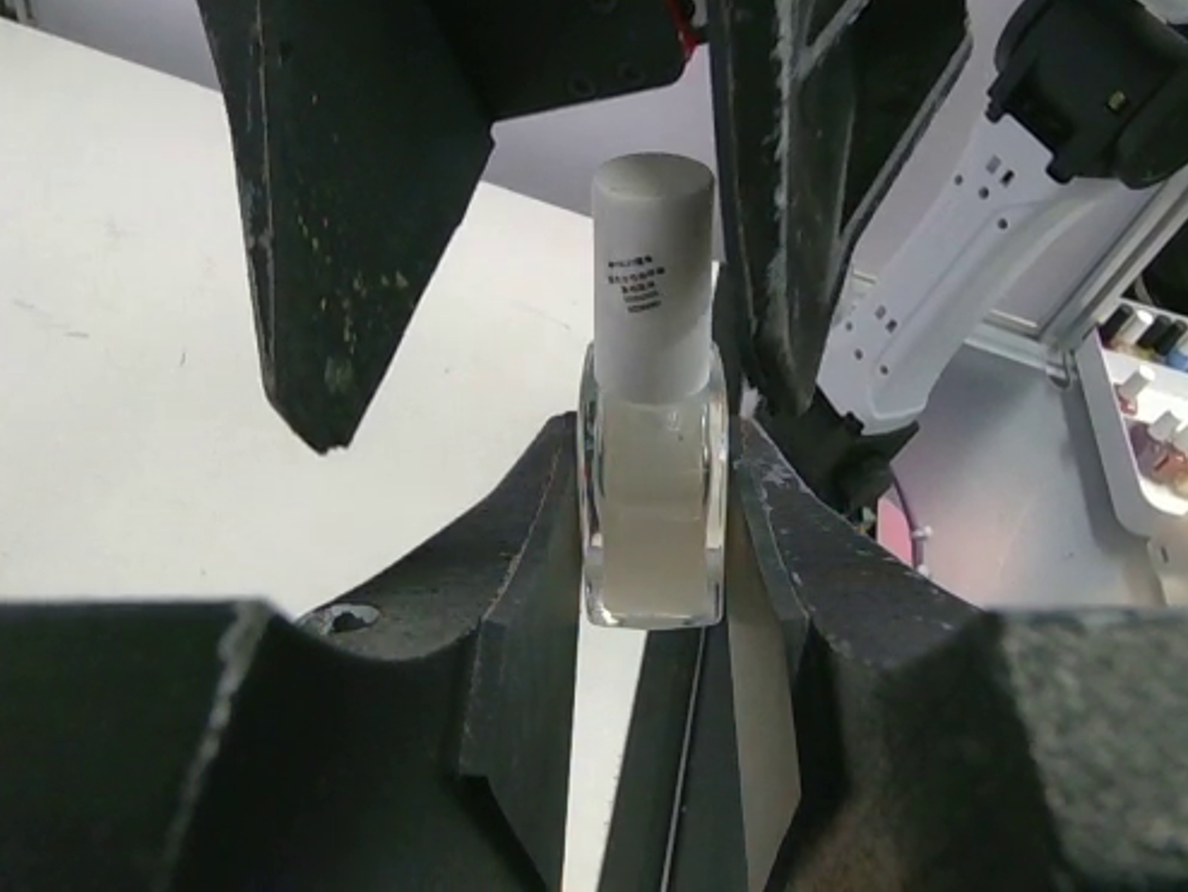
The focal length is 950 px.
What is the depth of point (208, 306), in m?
0.66
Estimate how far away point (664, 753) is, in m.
0.54
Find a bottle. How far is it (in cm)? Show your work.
Position in the image: (652, 381)
Edges: (652, 155), (652, 628)
Size in pixels = 628 - 155 = 473 px
Actual size: about 6.7 cm
Depth = focal length * actual size / size in pixels = 950 * 6.7 / 473 = 13.5 cm
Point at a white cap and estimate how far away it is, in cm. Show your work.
Position in the image: (652, 200)
Edges: (652, 155), (652, 402)
Size in pixels = 402 - 155 = 247 px
Actual size: about 3.2 cm
Depth = focal length * actual size / size in pixels = 950 * 3.2 / 247 = 12.3 cm
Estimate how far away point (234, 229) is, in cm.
71.8
